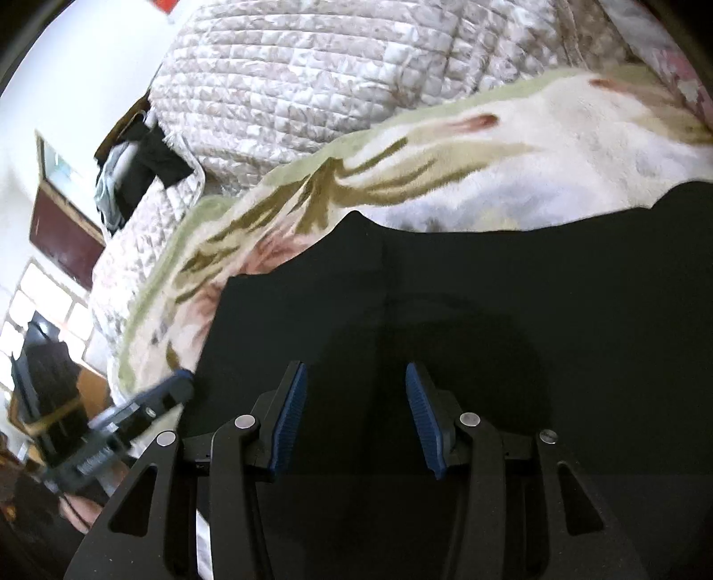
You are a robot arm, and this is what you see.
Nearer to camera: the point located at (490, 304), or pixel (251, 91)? The point located at (490, 304).
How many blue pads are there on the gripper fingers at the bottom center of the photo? There are two blue pads.
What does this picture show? A gripper is held in front of a black cloth lying on a floral-patterned sheet, with a pale quilted cover behind it and a room with some draped clothes in the background.
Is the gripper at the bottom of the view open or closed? The gripper is open.
